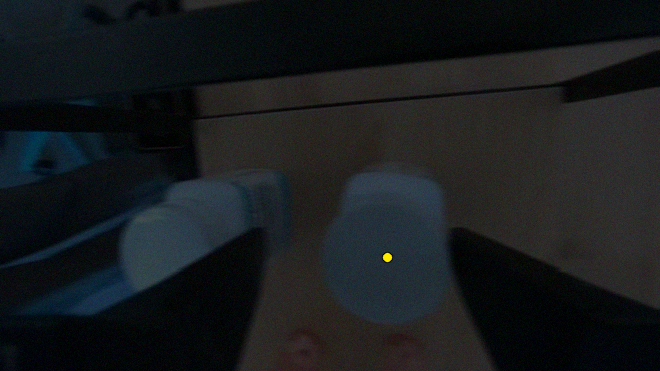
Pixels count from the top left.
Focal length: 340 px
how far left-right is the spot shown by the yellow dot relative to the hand Right by 0.7cm
